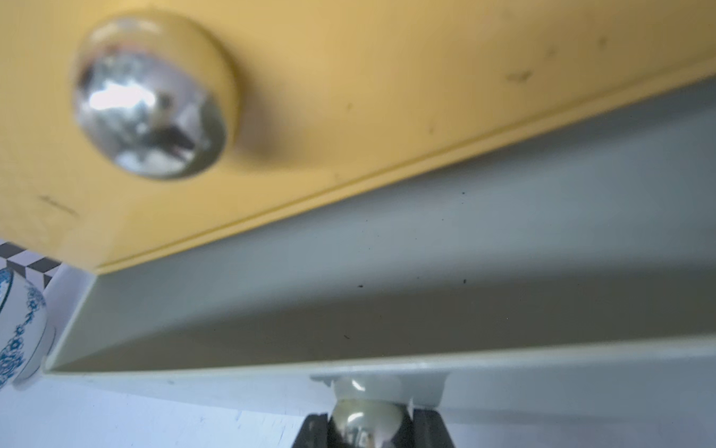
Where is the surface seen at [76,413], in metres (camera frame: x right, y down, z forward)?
(-0.210, 0.131, 0.256)

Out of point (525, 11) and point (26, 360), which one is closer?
point (525, 11)

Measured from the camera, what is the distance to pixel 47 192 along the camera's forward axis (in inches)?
3.12

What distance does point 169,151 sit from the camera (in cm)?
4.4

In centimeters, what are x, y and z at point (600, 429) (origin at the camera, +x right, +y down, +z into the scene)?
(7.7, 6.1, 11.8)

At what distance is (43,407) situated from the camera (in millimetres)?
285

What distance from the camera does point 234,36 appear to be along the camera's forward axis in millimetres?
46

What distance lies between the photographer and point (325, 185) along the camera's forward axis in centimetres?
6.4

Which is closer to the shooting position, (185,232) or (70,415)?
(185,232)

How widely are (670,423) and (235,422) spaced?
177 mm

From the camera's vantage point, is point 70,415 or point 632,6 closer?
point 632,6

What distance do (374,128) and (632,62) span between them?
0.113ft

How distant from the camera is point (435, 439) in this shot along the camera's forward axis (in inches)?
3.12

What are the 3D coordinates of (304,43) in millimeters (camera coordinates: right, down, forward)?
(-7, -22, 46)

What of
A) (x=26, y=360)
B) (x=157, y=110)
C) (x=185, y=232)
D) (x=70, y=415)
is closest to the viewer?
(x=157, y=110)

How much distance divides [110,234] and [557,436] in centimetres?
14.9

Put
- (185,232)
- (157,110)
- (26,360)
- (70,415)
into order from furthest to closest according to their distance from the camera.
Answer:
(26,360), (70,415), (185,232), (157,110)

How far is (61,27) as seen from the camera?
0.047 meters

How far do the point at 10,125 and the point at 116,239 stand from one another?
0.126 ft

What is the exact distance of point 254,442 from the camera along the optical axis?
172 millimetres

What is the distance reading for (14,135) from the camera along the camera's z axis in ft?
0.209

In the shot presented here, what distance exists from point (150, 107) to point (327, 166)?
0.028 m

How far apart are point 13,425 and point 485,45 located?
44.1 centimetres
